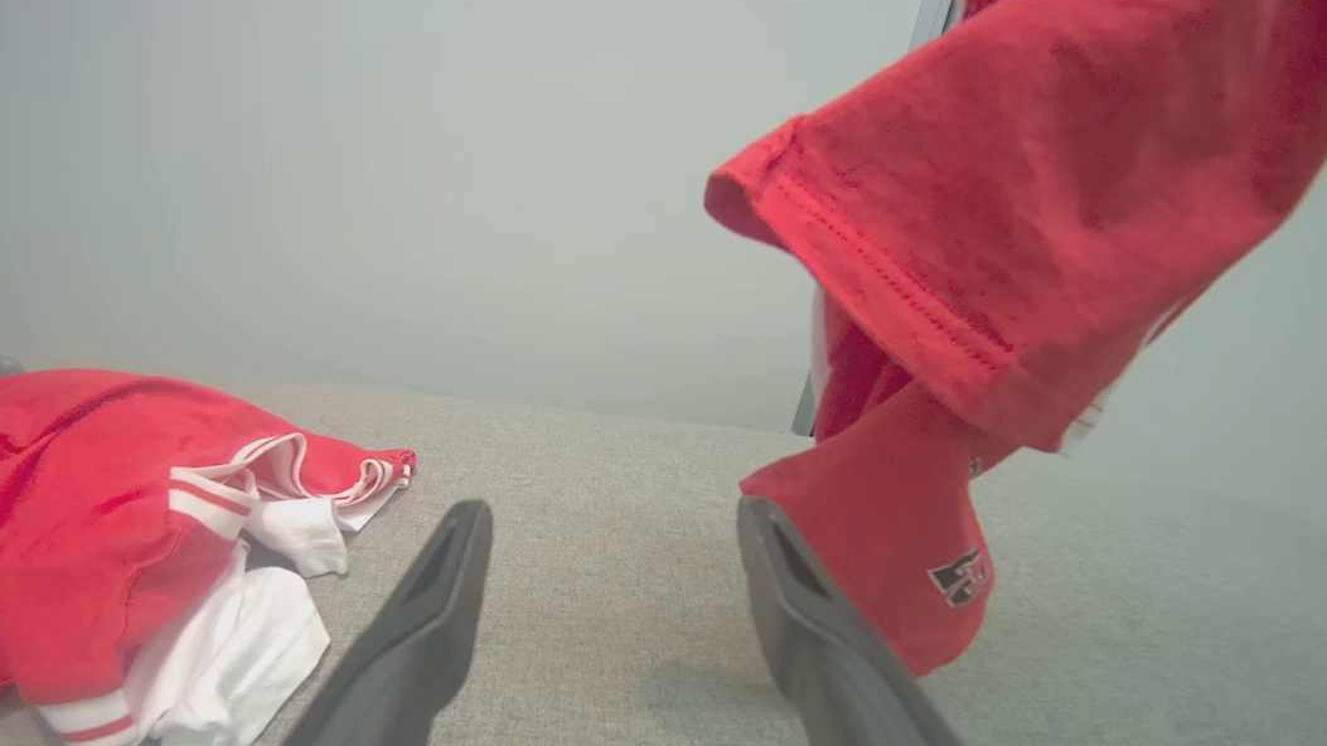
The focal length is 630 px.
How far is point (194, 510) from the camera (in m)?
0.211
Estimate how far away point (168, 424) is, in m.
0.304
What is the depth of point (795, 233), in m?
0.149
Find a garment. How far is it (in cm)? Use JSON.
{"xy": [952, 333], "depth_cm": 14.6}
